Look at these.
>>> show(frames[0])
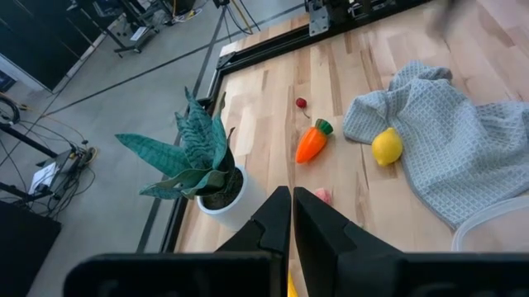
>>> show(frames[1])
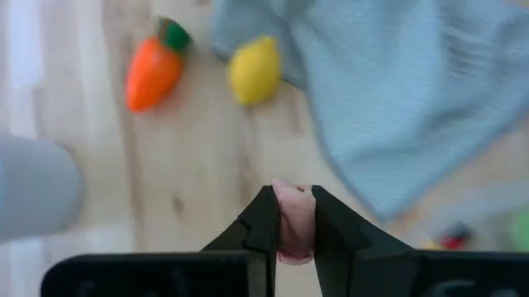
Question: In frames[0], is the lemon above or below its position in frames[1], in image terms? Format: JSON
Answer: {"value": "below"}

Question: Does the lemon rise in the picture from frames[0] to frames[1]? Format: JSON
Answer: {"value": "yes"}

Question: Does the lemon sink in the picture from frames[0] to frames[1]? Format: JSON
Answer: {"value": "no"}

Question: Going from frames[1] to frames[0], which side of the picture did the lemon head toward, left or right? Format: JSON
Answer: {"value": "right"}

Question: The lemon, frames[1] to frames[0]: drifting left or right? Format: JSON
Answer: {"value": "right"}

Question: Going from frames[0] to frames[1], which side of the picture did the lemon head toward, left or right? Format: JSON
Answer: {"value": "left"}

